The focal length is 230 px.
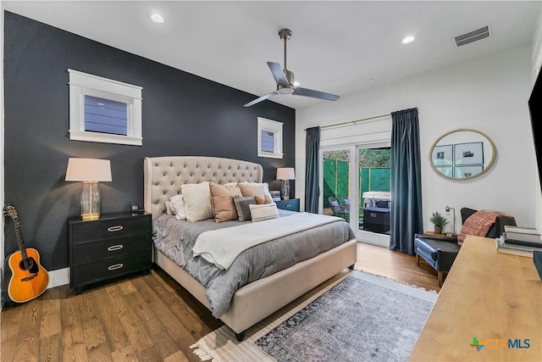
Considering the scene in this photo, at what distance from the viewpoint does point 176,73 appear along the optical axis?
3596mm

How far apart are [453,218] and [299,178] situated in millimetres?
3057

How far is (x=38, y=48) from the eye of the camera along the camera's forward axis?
2.52 meters

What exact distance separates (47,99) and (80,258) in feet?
6.04

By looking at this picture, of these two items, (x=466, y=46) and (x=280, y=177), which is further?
(x=280, y=177)

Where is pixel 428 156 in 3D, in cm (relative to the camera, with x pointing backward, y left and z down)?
(-370, -258, -40)

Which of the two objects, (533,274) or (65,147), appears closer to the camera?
(533,274)

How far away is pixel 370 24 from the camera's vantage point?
251 centimetres

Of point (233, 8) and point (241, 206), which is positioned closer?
point (233, 8)

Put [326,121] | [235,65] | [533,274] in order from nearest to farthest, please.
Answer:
[533,274] → [235,65] → [326,121]

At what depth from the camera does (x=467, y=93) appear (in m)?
3.30

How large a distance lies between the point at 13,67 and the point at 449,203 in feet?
19.1

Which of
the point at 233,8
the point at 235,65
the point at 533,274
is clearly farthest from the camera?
the point at 235,65

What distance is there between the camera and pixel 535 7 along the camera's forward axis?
7.37 feet

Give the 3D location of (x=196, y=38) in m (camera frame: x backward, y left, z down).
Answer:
(-2.79, 0.93, -1.76)

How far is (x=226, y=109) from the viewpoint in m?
4.25

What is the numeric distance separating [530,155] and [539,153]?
9.14ft

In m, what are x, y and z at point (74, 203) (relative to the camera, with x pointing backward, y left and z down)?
(-2.75, 2.40, 0.28)

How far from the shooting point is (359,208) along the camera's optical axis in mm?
4609

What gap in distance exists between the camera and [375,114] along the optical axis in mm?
4270

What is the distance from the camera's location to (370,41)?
2.83 m

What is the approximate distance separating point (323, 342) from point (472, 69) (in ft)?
13.4

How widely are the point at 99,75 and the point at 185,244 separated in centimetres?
246
